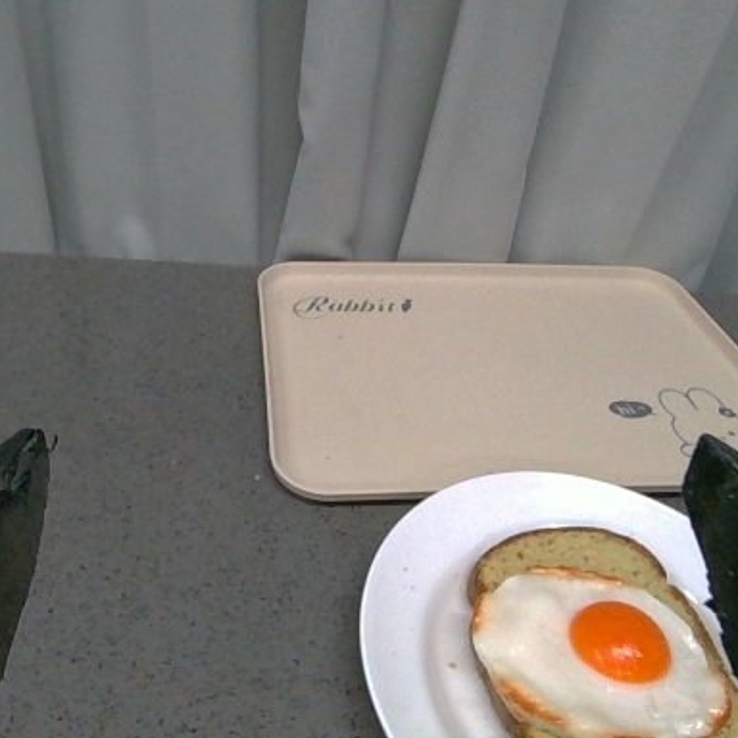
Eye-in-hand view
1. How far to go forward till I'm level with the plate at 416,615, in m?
0.172
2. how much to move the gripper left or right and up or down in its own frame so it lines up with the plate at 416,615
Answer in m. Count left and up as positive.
[-0.052, -0.247]
